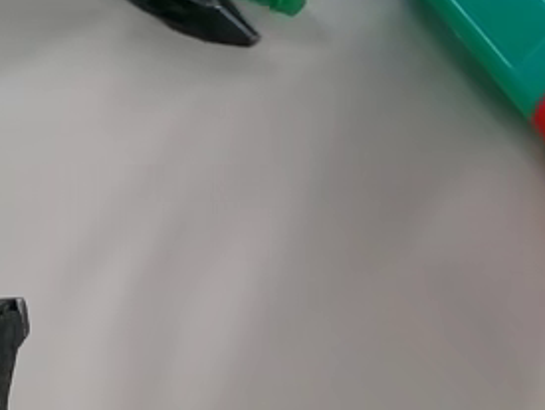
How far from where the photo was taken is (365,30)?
11.67 inches

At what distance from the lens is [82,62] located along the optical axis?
280 mm

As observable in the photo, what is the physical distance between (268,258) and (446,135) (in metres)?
0.08

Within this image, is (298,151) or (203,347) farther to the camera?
(298,151)

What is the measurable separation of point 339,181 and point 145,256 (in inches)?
2.57

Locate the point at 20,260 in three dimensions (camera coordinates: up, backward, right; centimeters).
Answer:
(-1.6, -22.4, -7.2)

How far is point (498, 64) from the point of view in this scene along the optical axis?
245 mm

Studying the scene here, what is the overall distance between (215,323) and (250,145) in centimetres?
6.9

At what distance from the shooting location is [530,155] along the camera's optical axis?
25.5cm

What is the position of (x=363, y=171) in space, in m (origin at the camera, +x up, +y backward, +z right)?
(0.011, -0.251, 0.029)

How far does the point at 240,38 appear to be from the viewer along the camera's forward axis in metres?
0.28

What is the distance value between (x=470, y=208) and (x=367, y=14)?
0.10 meters

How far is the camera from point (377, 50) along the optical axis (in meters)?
0.29

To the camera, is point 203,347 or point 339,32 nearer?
point 203,347

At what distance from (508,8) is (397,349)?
11.4 centimetres

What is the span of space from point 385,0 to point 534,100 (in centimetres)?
9.5

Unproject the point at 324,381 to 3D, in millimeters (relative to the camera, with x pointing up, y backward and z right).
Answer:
(-46, -202, 13)

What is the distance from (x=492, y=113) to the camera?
268 mm

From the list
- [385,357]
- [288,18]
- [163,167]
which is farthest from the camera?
[288,18]

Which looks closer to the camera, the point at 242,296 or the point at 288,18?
the point at 242,296

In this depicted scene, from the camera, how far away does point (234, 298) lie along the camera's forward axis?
8.61 inches

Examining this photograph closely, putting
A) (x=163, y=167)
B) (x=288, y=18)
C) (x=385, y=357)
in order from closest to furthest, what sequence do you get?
(x=385, y=357)
(x=163, y=167)
(x=288, y=18)

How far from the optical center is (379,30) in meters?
0.30
